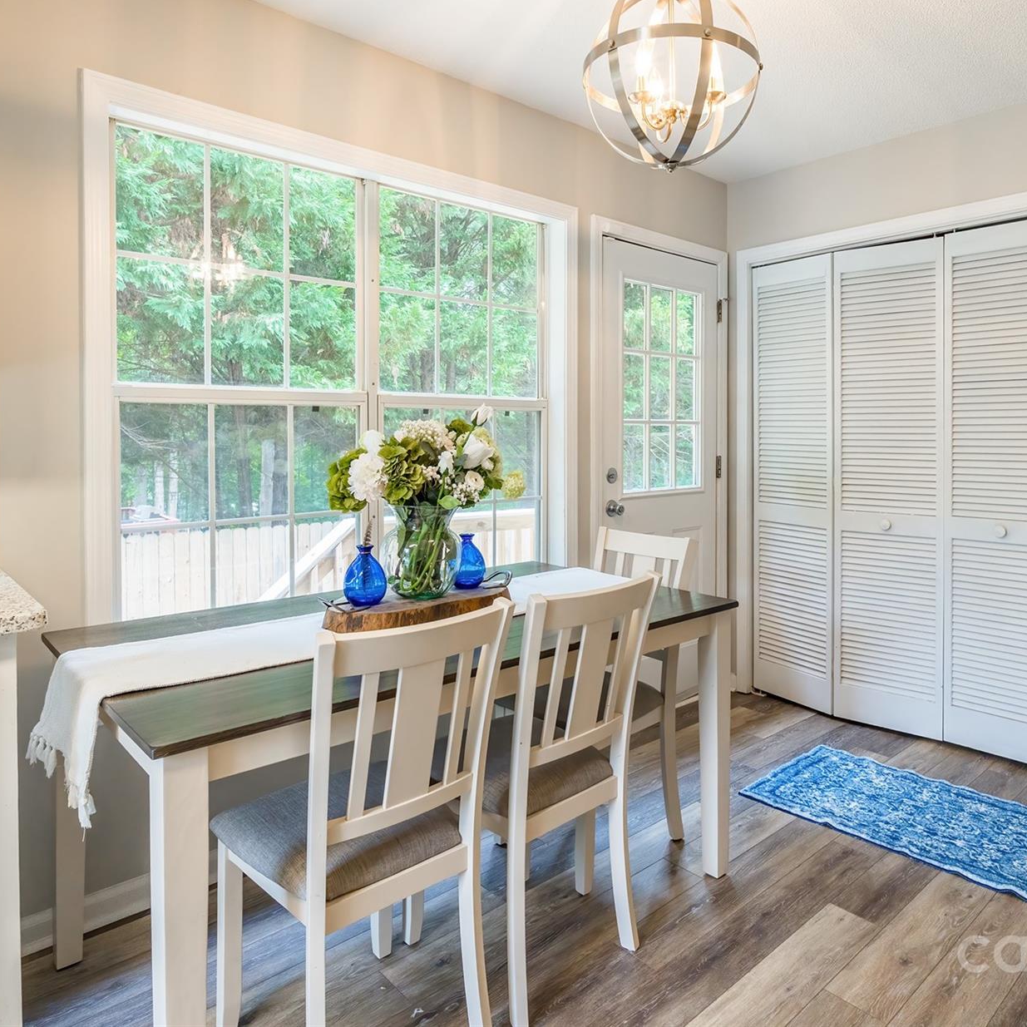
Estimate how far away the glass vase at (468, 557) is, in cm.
216.0
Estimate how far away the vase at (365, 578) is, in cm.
192.8
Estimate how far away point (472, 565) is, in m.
2.106
